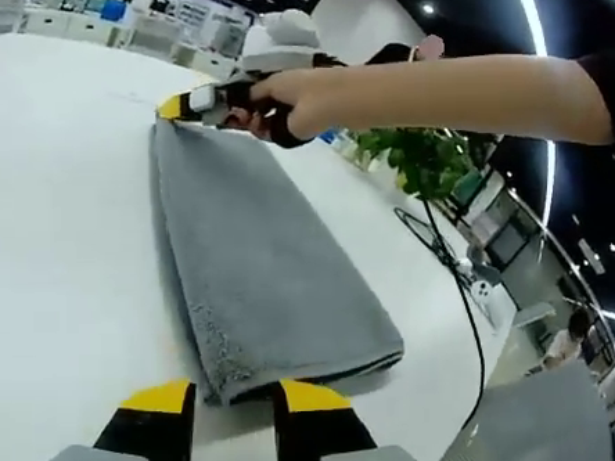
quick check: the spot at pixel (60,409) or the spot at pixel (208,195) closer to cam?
The nearer to the camera, of the spot at pixel (60,409) and the spot at pixel (208,195), is the spot at pixel (60,409).
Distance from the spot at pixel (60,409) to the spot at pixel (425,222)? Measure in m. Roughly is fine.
The direct distance between the spot at pixel (425,222) and the spot at pixel (60,409) works out to 1.06 m.
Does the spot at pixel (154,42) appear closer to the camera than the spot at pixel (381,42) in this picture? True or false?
True.
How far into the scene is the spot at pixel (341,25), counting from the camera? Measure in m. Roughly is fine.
The spot at pixel (341,25) appears at a camera distance of 2.99 m.
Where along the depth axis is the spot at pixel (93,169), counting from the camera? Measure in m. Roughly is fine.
The spot at pixel (93,169) lies at roughly 0.20 m from the camera.
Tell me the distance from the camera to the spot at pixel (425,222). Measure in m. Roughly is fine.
The spot at pixel (425,222) sits 0.99 m from the camera.
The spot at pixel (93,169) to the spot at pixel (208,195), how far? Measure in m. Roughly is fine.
The real-world distance between the spot at pixel (93,169) and the spot at pixel (208,195) is approximately 0.11 m.
